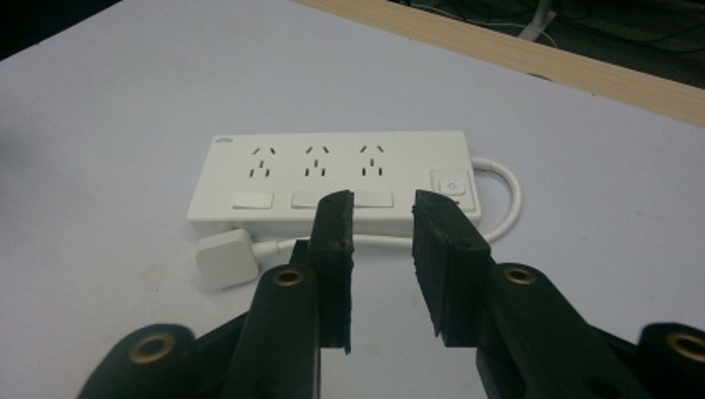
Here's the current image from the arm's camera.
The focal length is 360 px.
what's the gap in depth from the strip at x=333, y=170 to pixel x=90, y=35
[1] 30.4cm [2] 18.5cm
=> [2] 18.5cm
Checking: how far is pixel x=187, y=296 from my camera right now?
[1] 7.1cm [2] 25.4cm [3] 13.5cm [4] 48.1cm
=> [2] 25.4cm
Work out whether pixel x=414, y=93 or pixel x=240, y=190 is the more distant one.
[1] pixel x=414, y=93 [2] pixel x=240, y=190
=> [1] pixel x=414, y=93
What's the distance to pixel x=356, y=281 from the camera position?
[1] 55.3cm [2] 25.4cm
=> [2] 25.4cm
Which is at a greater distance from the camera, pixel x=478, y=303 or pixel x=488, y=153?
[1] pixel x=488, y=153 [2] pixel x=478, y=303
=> [1] pixel x=488, y=153
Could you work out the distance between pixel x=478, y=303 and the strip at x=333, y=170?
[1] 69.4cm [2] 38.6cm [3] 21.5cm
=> [3] 21.5cm
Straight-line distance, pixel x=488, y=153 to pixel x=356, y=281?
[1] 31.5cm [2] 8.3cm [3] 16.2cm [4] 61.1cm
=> [3] 16.2cm
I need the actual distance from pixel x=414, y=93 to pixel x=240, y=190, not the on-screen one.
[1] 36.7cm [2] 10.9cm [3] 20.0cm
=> [3] 20.0cm
